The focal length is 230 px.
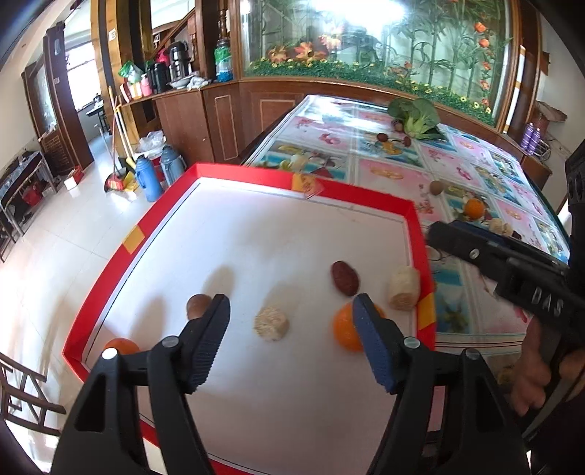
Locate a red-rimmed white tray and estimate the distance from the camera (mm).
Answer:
(350, 192), 230 mm

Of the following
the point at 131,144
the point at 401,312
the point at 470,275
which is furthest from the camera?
the point at 131,144

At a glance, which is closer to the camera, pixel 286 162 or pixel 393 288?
pixel 393 288

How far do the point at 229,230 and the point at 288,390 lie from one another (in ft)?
0.500

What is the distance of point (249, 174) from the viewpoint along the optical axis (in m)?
0.248

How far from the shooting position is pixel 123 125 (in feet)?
4.268

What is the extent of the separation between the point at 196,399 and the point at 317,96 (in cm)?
76.6

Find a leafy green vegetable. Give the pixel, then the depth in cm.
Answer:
(416,115), 39.7 cm

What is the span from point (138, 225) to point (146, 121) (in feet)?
6.511

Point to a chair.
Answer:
(22, 387)

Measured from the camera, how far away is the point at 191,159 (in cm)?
148.3

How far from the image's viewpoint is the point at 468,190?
303mm

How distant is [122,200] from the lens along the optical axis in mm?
1487

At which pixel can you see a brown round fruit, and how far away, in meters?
[197, 305], 0.137 meters

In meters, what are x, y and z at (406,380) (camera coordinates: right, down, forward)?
(0.037, 0.044, 0.054)

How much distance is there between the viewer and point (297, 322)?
155 millimetres

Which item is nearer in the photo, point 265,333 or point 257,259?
point 265,333

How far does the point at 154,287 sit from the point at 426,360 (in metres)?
0.199

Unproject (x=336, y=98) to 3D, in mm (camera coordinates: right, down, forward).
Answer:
(148, -455, 604)

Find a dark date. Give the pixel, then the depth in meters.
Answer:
(344, 278), 0.165 meters

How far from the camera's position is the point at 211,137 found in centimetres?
133.8

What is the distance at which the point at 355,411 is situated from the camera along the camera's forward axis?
110 mm
